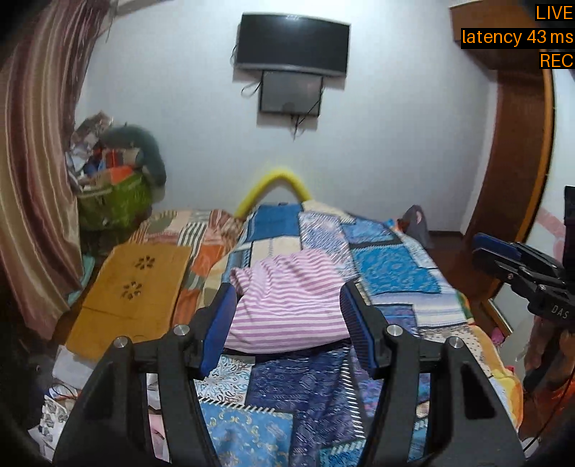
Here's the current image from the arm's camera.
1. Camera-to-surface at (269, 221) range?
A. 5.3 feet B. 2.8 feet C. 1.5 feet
B
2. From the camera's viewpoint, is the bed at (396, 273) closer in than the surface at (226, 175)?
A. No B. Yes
B
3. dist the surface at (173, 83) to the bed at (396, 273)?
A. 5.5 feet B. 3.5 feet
A
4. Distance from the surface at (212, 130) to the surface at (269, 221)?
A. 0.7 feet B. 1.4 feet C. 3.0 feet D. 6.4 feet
C
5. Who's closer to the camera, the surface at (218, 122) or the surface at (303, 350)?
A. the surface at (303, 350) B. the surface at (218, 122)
A
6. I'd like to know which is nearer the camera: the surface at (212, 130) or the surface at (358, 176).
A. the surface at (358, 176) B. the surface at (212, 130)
B
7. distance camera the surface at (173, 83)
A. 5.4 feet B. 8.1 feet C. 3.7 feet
C
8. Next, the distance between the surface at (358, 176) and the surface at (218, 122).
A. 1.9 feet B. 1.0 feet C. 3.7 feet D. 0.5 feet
C
